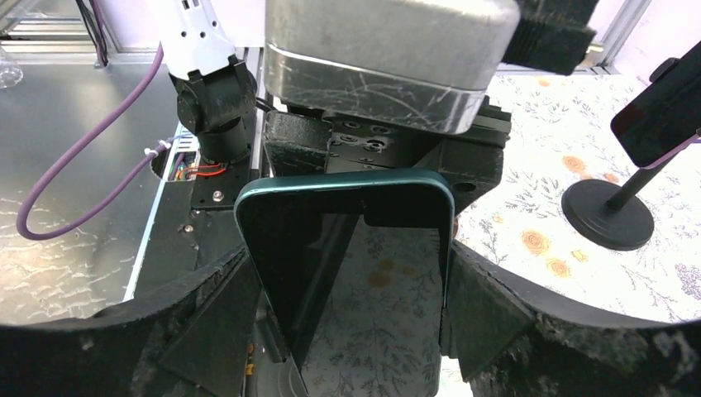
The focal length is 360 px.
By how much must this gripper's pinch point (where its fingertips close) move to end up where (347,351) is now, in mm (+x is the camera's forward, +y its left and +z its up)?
(10, 2, -48)

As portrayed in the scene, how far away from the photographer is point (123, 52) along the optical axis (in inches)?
26.23

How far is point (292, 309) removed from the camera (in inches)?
5.64

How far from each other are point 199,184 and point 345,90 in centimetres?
44.7

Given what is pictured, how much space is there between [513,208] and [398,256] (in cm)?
41.2

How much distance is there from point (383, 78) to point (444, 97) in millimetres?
12

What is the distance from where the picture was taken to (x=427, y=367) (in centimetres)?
16.7

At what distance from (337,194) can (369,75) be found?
0.160 feet

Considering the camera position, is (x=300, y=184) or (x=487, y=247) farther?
(x=487, y=247)

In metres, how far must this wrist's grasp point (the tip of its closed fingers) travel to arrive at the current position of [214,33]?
0.32

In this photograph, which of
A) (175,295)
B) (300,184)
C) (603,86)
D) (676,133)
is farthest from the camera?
(603,86)

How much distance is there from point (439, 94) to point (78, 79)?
75.6cm

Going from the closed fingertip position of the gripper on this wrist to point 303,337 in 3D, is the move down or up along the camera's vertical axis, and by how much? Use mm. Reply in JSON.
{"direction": "down", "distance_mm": 40}

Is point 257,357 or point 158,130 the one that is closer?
point 257,357

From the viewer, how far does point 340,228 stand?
117mm

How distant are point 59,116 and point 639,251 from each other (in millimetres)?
848

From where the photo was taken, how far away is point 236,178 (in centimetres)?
47.7

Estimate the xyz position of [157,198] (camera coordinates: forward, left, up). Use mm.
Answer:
(457, 253, 5)

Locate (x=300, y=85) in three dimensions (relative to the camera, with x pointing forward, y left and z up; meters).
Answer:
(0.067, 0.010, 0.022)

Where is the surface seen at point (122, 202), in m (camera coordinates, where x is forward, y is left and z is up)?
(0.452, 0.295, 0.000)

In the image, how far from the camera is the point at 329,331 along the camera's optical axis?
0.15m

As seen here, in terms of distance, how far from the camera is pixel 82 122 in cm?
54.1

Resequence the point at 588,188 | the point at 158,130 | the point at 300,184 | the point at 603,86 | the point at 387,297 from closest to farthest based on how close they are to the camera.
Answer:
the point at 300,184, the point at 387,297, the point at 588,188, the point at 158,130, the point at 603,86

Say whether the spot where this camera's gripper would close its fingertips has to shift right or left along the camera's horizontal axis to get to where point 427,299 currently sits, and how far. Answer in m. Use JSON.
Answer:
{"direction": "right", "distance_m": 0.029}

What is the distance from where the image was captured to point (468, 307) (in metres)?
0.10

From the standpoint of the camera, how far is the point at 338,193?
107mm

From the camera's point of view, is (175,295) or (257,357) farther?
(257,357)
